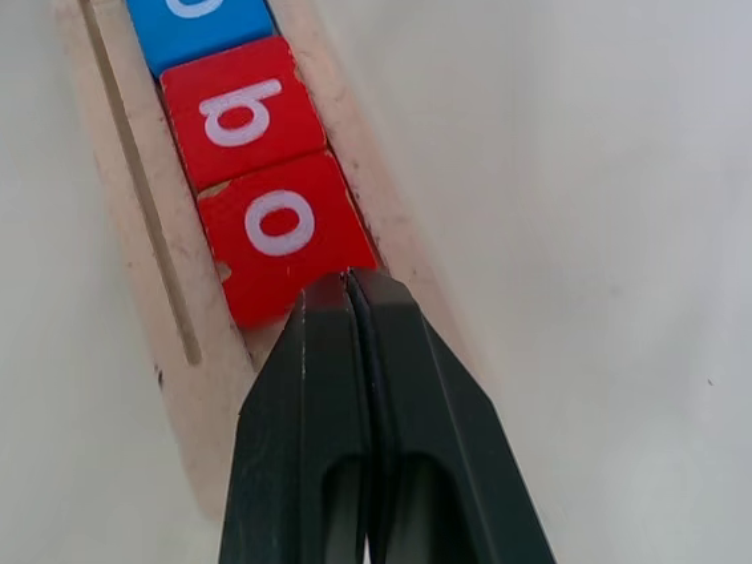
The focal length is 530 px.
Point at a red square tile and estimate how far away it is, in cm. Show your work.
Position in the image: (239, 105)
Edges: (174, 133), (304, 89)
Size in the image = √((304 − 174)² + (133 − 89)²) = 137 px
True size ≈ 2.9 cm
Depth = focal length × true size ÷ size in the image = 530 × 2.9 ÷ 137 = 11.2 cm
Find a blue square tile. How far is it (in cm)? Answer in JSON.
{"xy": [195, 1], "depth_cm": 11.9}
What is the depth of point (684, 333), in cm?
11.5
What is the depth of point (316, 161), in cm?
11.2
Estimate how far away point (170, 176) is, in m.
0.110
